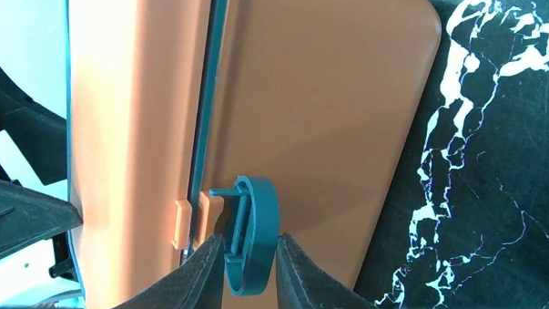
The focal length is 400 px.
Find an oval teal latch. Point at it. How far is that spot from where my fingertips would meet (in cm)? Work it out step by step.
Where the fingertips would meet: at (248, 240), depth ~ 14.9 cm
Oval teal latch: at (251, 233), depth ~ 14.3 cm
Ahead = object depth - fingertip depth = 14.3 - 14.9 = -0.6 cm
Right of the fingertips ~ 0.1 cm
Down from the fingertips ~ -0.3 cm
Straight-line distance = sqrt(ahead**2 + right**2 + down**2) = sqrt((-0.6)**2 + 0.1**2 + (-0.3)**2) = 0.7 cm
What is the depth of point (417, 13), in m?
0.18
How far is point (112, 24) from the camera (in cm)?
14.0
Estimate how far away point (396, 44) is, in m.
0.18
